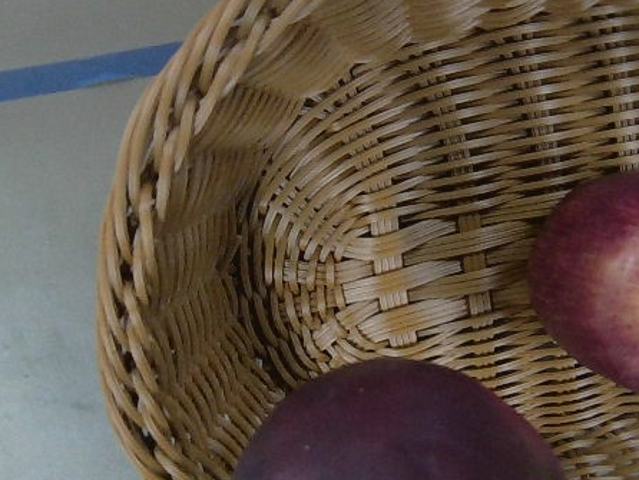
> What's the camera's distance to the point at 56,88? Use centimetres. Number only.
23.9
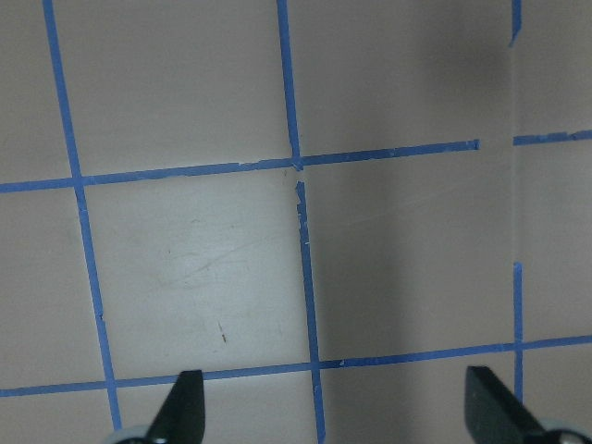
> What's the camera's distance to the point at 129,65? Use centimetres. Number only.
44.5
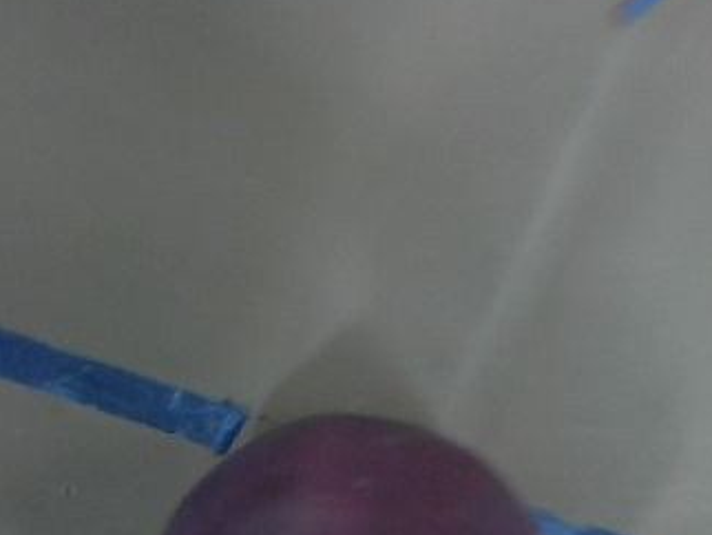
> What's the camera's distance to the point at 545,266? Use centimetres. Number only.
19.1
